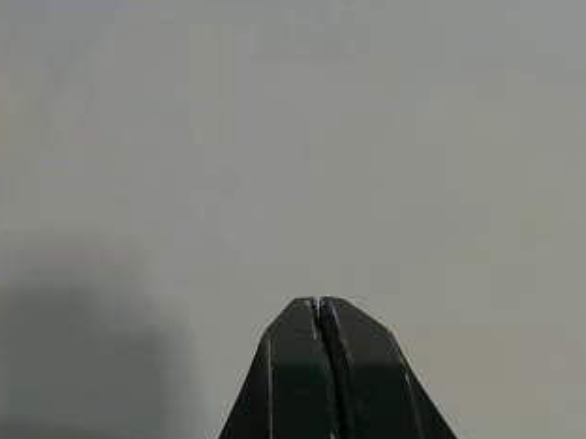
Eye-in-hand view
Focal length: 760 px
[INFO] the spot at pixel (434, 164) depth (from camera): 12.3 inches
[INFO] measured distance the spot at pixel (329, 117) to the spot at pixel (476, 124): 2.4 inches
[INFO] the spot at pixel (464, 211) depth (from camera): 11.9 inches
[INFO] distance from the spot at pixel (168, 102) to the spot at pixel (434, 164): 4.5 inches
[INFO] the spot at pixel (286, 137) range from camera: 12.6 inches
